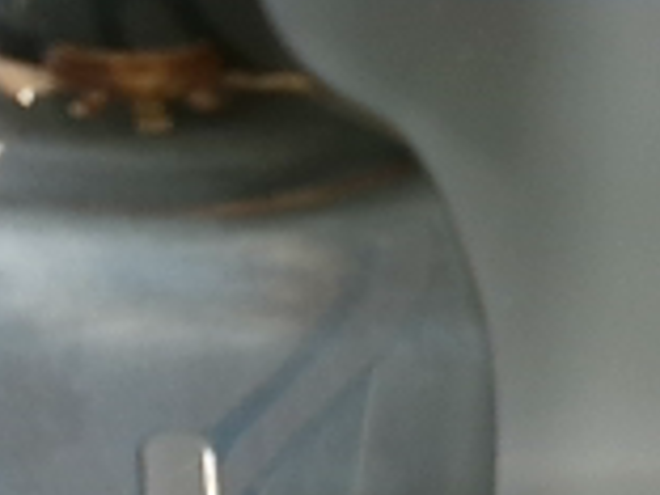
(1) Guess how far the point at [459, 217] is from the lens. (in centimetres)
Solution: Approximately 13.8 centimetres
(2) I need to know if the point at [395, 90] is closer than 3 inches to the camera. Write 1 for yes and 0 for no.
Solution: 0
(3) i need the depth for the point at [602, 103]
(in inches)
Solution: Approximately 5.2 inches
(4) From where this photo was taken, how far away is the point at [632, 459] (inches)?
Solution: Approximately 6.1 inches
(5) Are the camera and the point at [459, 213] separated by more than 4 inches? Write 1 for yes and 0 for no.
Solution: 1
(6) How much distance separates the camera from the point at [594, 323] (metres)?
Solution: Approximately 0.146 metres
